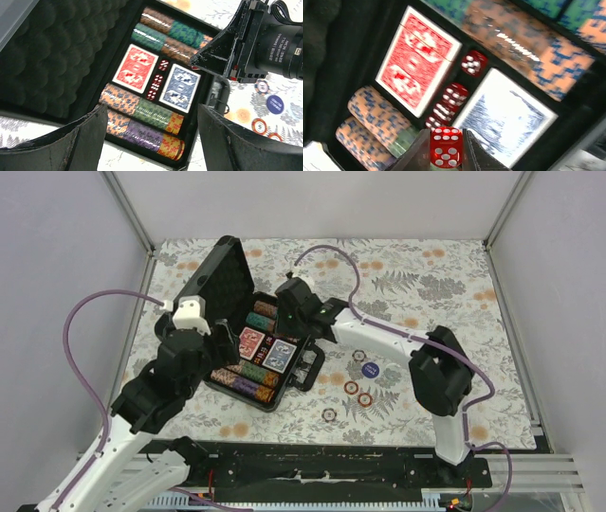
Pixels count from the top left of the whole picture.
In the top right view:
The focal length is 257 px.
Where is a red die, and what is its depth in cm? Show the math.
Position in the image: (447, 147)
Endpoints: (446, 126), (446, 168)
Size in the image = 168 - 126 = 42 px
Physical size ≈ 2.4 cm
Depth = focal length · physical size / size in the image = 257 · 2.4 / 42 = 14.7 cm
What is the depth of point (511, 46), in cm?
18.7
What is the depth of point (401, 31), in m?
0.253
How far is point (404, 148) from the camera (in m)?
0.258
